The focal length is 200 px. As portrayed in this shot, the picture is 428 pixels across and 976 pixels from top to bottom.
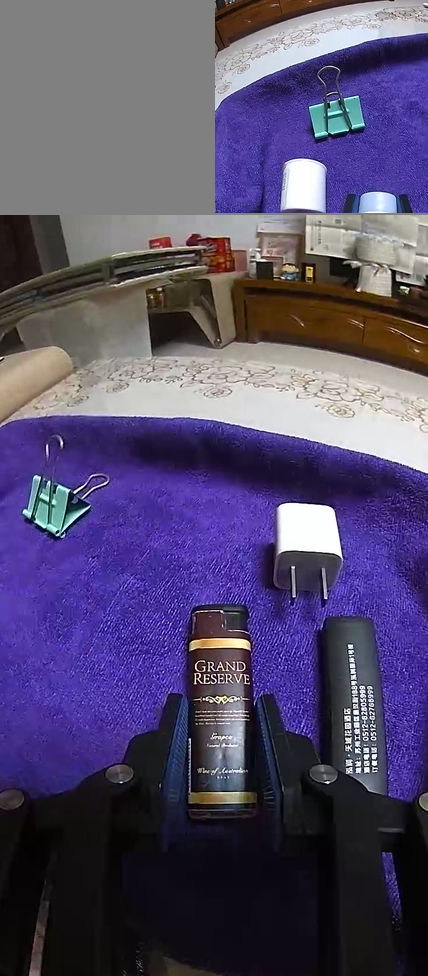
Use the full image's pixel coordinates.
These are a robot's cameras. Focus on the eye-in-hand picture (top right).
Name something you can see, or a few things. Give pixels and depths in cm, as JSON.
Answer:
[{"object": "small USB night light", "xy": [377, 211], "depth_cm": 9.1}, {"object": "green binder clip", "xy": [336, 118], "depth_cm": 15.9}, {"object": "purple towel", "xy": [412, 152], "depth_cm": 13.3}, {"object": "white cylinder", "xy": [304, 193], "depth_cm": 10.5}]

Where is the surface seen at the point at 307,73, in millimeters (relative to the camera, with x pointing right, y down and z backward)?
(-15, -32, -193)

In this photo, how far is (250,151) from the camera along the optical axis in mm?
152

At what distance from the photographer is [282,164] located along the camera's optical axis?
0.152 metres

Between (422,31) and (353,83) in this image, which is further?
(422,31)

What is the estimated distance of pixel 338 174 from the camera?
13.5 centimetres

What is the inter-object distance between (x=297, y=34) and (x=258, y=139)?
0.245 meters

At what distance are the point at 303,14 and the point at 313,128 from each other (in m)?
1.876

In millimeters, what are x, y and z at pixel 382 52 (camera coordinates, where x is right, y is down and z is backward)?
(61, -60, -202)

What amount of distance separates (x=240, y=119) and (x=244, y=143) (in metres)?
0.026

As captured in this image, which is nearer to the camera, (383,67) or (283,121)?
(283,121)

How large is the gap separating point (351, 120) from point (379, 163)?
0.136ft

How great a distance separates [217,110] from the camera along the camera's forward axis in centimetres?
17.3

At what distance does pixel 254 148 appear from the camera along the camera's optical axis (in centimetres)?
15.7

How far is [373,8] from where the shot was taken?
1.699 meters

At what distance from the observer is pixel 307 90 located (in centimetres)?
19.6

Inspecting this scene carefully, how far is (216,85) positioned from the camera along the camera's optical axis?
29.7 centimetres

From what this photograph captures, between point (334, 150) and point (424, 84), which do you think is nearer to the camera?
point (334, 150)
